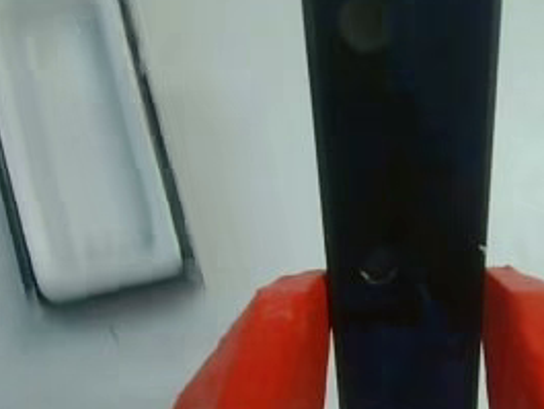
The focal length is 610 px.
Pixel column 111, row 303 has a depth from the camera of 21.5 cm.
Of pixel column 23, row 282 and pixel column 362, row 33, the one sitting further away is pixel column 23, row 282.
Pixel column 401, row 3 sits 10.0 cm from the camera.
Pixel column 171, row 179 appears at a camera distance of 20.8 cm.
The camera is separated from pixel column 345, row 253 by 11.1 cm.
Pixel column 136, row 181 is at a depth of 22.3 cm.
